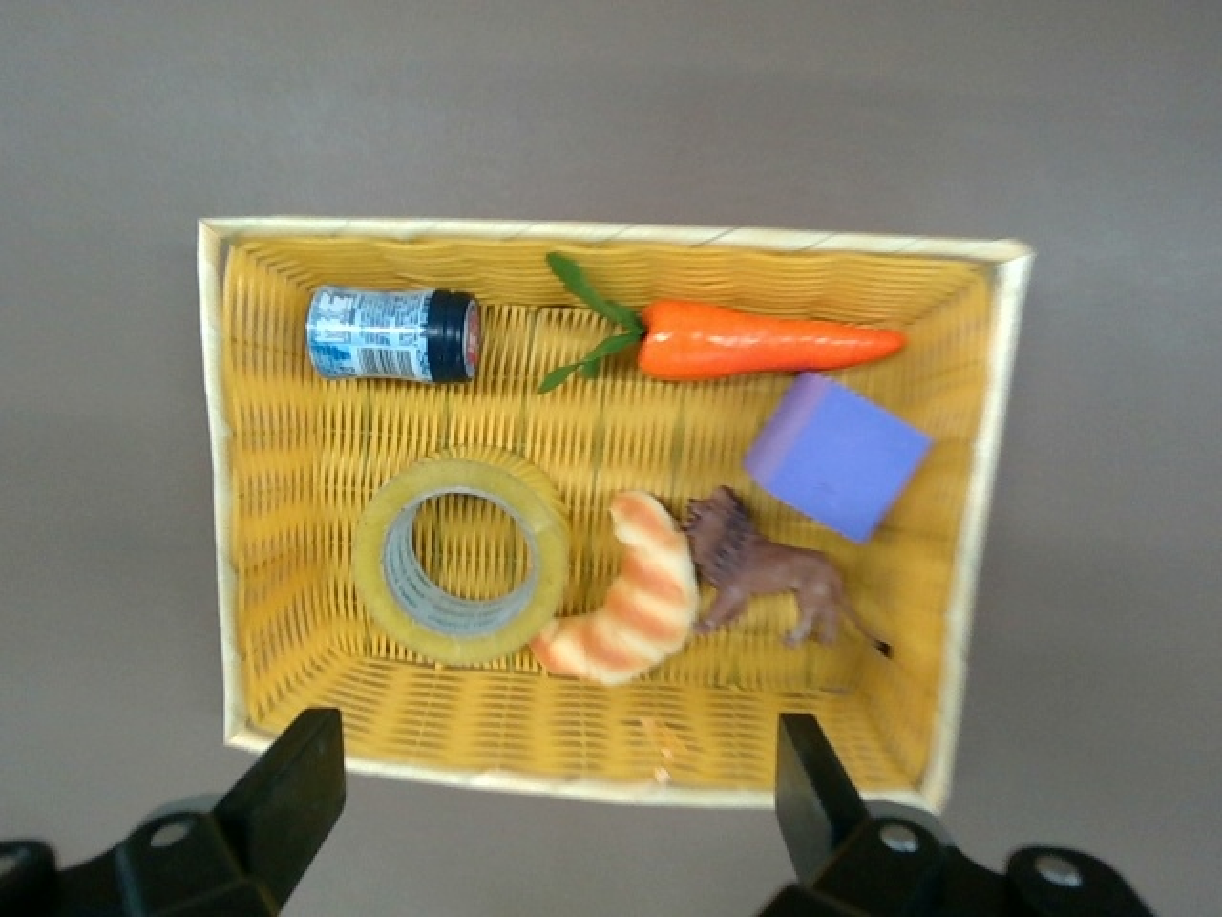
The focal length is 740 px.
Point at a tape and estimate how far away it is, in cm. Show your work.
Location: (382, 572)
Edges: (352, 560), (569, 560)
Apparent size = 569 - 352 = 217 px
True size ≈ 11.2 cm
Depth = focal length * true size / apparent size = 740 * 11.2 / 217 = 38.2 cm
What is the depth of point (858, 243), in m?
0.339
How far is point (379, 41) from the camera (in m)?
0.389
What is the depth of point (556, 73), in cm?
39.0
